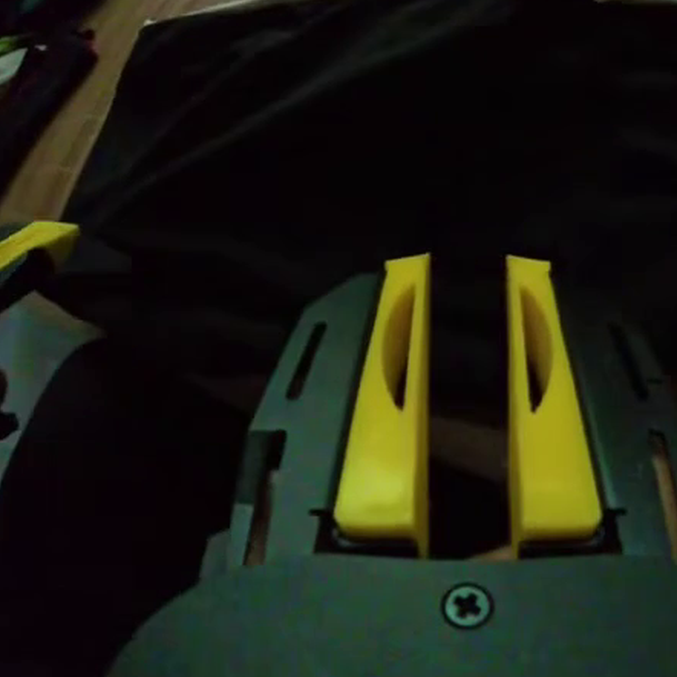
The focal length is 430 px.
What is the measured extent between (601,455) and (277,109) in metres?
0.249

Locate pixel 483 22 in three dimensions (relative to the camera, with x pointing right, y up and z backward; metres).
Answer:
(0.067, 0.166, -0.176)

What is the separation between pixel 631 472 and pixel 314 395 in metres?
0.059

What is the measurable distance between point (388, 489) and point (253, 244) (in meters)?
0.179

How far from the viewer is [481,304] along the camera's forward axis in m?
0.161

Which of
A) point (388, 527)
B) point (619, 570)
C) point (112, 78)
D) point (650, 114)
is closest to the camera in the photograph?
point (619, 570)

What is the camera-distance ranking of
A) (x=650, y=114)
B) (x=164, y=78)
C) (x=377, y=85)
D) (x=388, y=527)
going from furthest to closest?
(x=164, y=78)
(x=377, y=85)
(x=650, y=114)
(x=388, y=527)

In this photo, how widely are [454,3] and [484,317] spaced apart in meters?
0.185

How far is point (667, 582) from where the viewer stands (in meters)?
0.040

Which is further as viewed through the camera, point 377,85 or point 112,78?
point 112,78

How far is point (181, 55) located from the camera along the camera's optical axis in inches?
12.45

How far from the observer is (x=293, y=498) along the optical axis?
7.1 centimetres

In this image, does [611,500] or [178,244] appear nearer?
[611,500]

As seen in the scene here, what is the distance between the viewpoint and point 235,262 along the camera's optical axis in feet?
0.722

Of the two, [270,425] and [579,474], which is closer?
[579,474]

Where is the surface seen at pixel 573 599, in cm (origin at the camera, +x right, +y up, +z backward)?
(2.7, -3.4, -4.3)

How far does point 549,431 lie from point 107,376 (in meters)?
0.356

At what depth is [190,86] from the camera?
1.018 ft

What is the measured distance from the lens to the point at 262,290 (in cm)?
20.9

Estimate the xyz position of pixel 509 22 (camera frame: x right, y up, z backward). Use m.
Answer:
(0.080, 0.166, -0.171)

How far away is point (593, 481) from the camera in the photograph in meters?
0.060

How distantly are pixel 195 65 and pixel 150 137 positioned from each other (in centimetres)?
6.8

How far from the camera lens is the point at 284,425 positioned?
82mm
